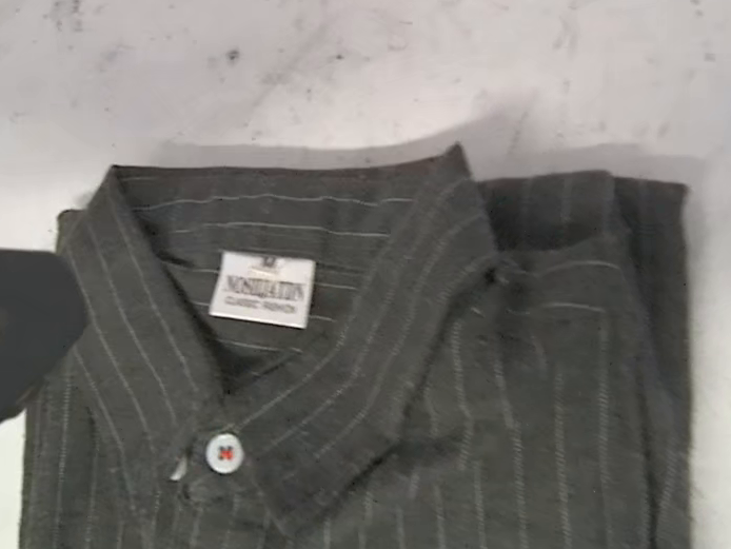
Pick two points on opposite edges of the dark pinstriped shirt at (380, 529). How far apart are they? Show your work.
Real size ≈ 22.6 cm
Opposite edges: (21, 533), (687, 527)
Size in pixels = √((687 − 21)² + (533 − 527)²) = 666 px
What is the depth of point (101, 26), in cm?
32.2
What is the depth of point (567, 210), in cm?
20.9
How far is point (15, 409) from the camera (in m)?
0.126
